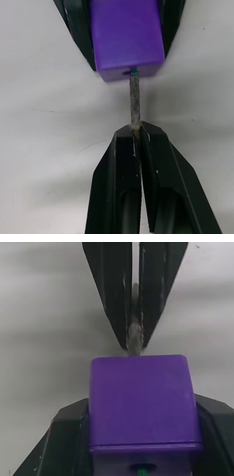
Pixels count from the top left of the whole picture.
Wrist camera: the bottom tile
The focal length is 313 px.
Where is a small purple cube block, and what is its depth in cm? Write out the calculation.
Pixel: (143, 401)
Opposite edges: (143, 355), (146, 469)
Span in the image = √((146 − 143)² + (469 − 355)²) = 114 px
True span ≈ 3.2 cm
Depth = focal length × true span / span in the image = 313 × 3.2 / 114 = 8.8 cm
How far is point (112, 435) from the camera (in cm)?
7.8
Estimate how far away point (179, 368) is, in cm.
8.7
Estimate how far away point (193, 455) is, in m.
0.078
